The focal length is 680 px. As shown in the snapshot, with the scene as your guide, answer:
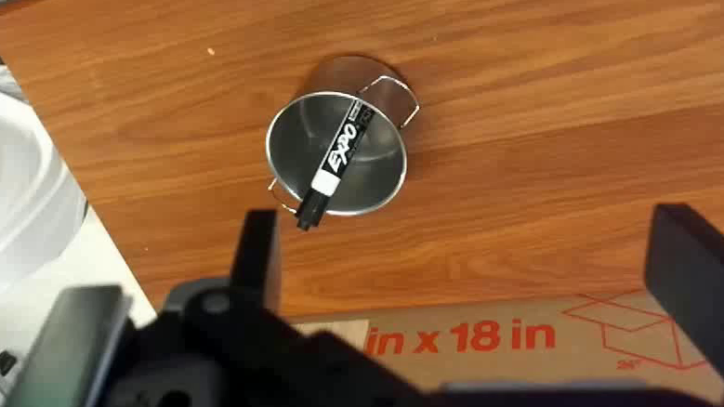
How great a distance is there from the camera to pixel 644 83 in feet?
1.455

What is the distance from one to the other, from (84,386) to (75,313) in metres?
0.020

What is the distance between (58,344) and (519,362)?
0.474 meters

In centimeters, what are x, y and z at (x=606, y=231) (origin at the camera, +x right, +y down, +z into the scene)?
(18.3, 2.1, 51.7)

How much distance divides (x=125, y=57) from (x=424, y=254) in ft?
0.943

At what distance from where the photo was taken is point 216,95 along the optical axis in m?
0.528

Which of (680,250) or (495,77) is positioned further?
(495,77)

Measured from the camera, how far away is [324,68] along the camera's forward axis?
0.474 meters

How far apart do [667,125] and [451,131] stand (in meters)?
0.145

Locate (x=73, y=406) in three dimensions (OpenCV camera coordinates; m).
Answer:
(-0.036, 0.025, 0.087)

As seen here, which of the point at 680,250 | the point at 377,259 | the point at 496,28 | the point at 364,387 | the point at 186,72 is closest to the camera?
the point at 364,387

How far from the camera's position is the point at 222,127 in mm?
544

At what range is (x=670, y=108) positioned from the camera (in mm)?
450

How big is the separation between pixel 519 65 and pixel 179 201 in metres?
0.317

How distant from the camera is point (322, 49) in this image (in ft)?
1.584

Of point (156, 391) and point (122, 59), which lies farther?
point (122, 59)

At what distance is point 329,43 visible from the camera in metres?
0.479

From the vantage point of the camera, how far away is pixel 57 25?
0.523 meters

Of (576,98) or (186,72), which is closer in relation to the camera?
(576,98)

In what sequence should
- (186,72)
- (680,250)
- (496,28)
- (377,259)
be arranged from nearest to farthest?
(680,250), (496,28), (186,72), (377,259)

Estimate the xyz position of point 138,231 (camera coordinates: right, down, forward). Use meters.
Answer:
(-0.209, 0.026, 0.637)

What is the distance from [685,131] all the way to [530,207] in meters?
0.120

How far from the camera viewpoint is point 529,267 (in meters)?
0.552
